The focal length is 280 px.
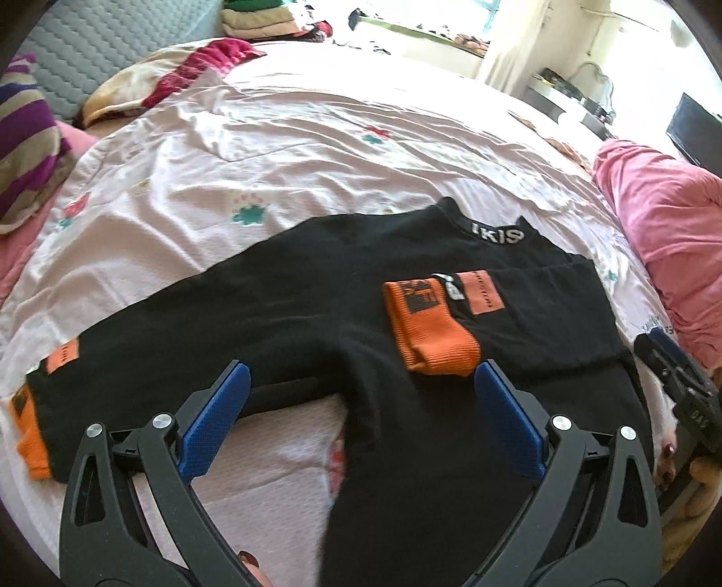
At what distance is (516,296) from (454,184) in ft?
0.654

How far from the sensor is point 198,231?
23.6 centimetres

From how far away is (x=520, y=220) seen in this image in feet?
1.108

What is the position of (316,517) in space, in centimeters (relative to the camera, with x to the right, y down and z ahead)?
(-2.6, 13.8, 12.3)

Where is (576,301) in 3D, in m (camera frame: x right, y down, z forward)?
(0.283, 0.019, 0.283)

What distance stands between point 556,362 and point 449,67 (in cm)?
295.7

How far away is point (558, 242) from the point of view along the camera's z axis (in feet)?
1.198

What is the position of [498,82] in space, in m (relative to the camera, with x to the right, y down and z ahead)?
(1.395, -2.065, 1.965)

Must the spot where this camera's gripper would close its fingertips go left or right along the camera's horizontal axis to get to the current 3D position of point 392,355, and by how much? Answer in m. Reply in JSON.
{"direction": "right", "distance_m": 0.023}

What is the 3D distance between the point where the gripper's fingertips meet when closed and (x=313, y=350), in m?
0.045

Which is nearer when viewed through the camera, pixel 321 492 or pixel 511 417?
pixel 511 417

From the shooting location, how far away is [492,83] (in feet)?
6.509

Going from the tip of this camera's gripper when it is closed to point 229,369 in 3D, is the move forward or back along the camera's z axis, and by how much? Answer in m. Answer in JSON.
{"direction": "back", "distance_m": 0.033}

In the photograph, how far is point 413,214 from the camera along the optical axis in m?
0.294

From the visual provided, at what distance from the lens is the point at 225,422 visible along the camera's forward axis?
85mm

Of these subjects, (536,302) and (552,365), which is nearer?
(552,365)

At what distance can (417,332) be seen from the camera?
0.684ft

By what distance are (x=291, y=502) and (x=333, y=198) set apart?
0.281 meters

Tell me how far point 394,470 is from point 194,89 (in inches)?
25.49

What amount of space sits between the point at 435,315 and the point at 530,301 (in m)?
0.136

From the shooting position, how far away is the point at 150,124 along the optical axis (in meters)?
0.311

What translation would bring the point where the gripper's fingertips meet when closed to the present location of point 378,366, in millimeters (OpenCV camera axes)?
(12, 15, 42)

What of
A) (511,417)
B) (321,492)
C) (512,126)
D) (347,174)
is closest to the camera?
(511,417)

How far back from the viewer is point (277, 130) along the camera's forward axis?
36.6cm

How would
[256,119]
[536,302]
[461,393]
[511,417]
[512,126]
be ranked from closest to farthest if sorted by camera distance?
1. [511,417]
2. [461,393]
3. [536,302]
4. [256,119]
5. [512,126]

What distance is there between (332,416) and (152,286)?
18.6 centimetres

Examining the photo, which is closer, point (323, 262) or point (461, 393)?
point (461, 393)
